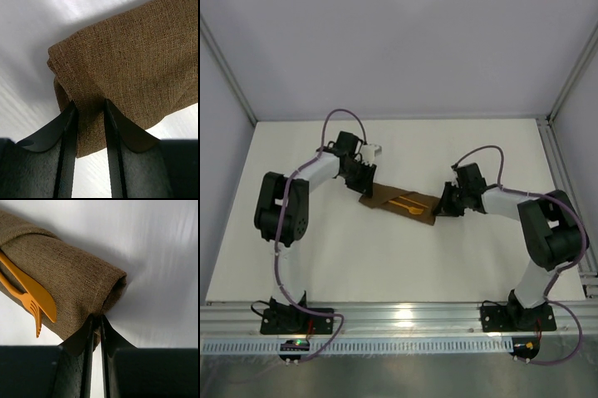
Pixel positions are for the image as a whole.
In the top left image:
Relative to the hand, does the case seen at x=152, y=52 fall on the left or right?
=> right
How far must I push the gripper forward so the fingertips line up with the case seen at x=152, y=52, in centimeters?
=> 2.1 cm
